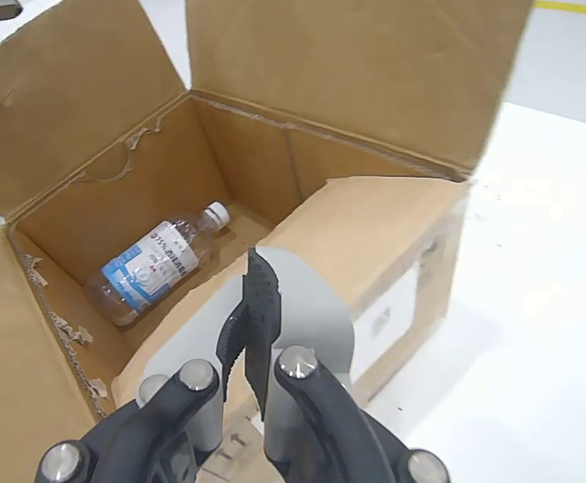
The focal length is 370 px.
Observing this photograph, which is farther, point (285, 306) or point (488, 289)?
point (488, 289)

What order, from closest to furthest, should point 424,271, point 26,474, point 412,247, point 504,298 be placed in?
point 26,474, point 412,247, point 424,271, point 504,298

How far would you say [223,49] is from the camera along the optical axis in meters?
0.34

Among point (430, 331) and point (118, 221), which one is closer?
point (430, 331)

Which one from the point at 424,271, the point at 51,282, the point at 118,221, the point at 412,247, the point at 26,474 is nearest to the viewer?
the point at 26,474

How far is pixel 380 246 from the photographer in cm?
21.6

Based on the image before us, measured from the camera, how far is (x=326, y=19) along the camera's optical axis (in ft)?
0.82

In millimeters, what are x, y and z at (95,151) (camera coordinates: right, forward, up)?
(-202, 362, 90)

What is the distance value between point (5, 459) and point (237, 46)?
0.33 m

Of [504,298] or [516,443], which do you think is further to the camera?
[504,298]

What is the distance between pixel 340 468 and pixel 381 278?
144mm

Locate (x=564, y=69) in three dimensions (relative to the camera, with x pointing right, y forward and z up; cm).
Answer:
(105.5, 155.6, 67.0)

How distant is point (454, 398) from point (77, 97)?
42.4 cm

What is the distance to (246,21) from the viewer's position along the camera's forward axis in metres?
0.30

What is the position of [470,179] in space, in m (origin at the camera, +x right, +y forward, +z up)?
(0.100, 0.225, 0.034)

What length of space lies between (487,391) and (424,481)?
0.27 meters

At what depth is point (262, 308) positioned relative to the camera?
0.338 feet

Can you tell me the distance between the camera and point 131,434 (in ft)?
0.21

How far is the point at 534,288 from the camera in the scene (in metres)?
0.34

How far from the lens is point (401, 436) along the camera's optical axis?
0.921 feet

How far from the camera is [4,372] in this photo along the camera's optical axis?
178 millimetres

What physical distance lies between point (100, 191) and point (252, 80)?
0.640 feet

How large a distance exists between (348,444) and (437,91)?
203 millimetres
